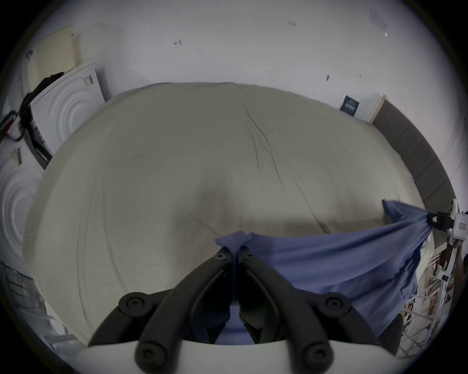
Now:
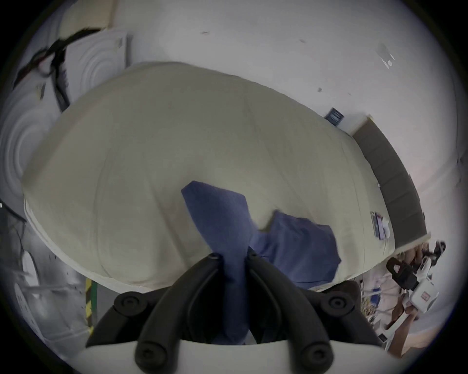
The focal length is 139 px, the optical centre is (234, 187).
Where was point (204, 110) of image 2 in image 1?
[199, 142]
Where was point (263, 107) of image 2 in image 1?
[280, 115]
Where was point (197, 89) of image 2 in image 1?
[186, 109]
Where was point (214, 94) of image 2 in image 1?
[210, 111]
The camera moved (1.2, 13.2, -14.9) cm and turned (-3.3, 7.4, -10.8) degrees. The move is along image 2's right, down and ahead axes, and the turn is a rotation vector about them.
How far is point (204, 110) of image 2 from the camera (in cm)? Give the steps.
In image 1: (199, 142)
Lens distortion: too large to triangulate
Depth by eye ≈ 42.7 cm
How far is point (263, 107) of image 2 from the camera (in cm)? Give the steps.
In image 1: (280, 115)
Lens distortion: too large to triangulate
Depth by eye ≈ 57.9 cm
